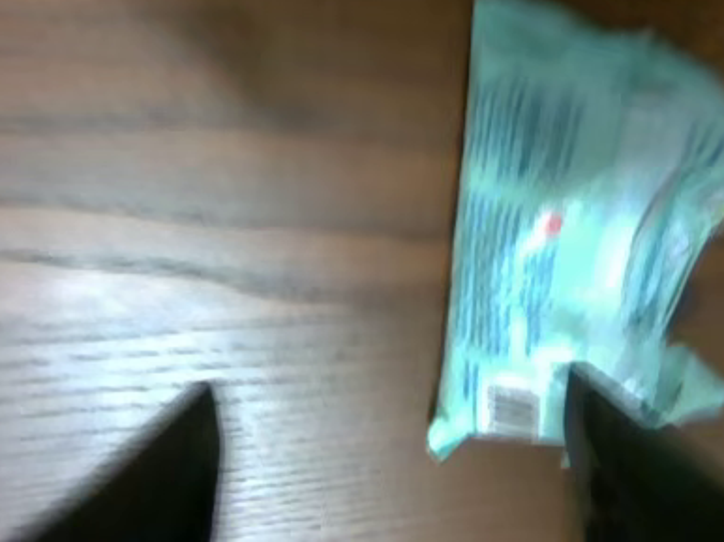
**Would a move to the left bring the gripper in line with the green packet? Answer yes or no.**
No

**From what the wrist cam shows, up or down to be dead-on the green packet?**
Up, in the image.

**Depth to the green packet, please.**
That's 162 millimeters.

